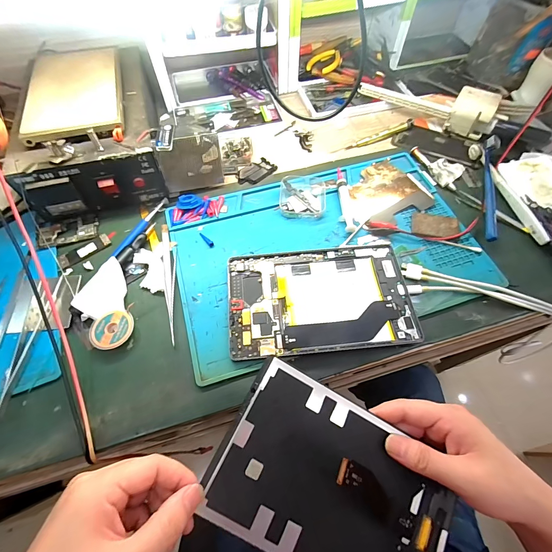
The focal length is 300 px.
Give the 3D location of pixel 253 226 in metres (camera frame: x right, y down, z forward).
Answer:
(-0.031, -0.067, 0.410)

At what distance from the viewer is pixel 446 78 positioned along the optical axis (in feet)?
1.872

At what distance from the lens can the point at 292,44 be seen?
0.496 metres

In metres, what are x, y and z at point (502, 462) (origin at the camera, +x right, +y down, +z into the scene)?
(0.173, 0.142, 0.230)

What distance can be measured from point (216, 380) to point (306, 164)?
1.122 ft

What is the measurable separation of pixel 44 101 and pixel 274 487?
1.631 ft

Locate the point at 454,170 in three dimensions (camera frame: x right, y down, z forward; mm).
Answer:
(268, -159, 454)

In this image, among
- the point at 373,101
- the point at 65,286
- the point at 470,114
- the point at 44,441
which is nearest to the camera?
the point at 44,441

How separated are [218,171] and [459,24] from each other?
624 mm

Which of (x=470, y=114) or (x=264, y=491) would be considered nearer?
(x=264, y=491)

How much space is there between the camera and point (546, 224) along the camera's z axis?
1.329 ft

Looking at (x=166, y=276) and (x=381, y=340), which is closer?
(x=381, y=340)

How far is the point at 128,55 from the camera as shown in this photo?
1.481ft

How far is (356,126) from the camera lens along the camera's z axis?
20.25 inches

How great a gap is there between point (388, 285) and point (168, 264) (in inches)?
10.58

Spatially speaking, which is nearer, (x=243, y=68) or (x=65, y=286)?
(x=65, y=286)

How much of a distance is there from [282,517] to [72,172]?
40.8cm

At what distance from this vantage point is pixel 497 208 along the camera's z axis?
0.405 metres

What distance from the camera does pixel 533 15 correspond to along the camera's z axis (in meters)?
0.454

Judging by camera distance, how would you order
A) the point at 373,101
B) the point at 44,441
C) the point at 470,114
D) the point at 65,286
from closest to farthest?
the point at 44,441 → the point at 65,286 → the point at 470,114 → the point at 373,101

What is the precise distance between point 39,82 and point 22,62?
12.2 cm

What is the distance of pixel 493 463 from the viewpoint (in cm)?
22.8

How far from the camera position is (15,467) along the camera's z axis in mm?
277
